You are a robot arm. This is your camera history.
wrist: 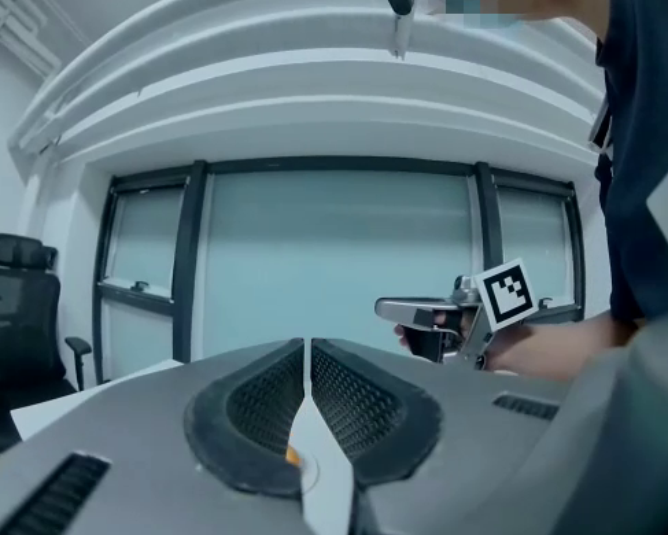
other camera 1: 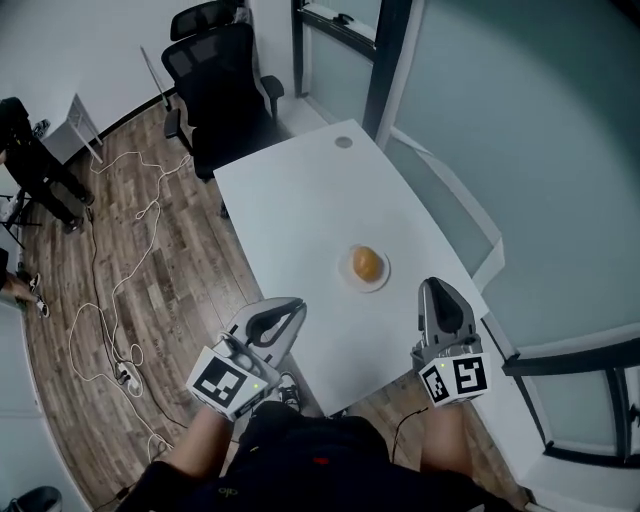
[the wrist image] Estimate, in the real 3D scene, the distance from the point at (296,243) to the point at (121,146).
Looks like 131.3 cm.
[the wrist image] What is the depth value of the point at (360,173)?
It's roughly 109.5 cm from the lens.
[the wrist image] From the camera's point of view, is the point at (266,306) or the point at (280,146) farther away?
The point at (266,306), by depth.
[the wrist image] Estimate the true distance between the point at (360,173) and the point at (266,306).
I get 90.6 cm.
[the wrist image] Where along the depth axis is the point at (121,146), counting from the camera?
That's 74.9 cm.
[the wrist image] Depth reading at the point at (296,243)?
Roughly 108.7 cm from the viewpoint.
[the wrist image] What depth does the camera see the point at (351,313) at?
It's 108.0 cm away.
